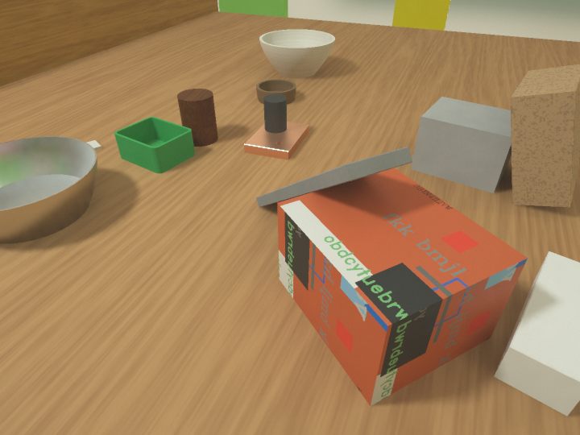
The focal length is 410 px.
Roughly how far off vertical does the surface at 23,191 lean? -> 90 deg.
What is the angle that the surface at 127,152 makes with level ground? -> 90 deg.
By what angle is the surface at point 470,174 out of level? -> 90 deg.
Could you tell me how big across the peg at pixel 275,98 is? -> 1 inch.
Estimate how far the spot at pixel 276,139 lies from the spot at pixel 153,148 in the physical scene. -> 5 inches.
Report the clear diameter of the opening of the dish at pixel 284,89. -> 2 inches.
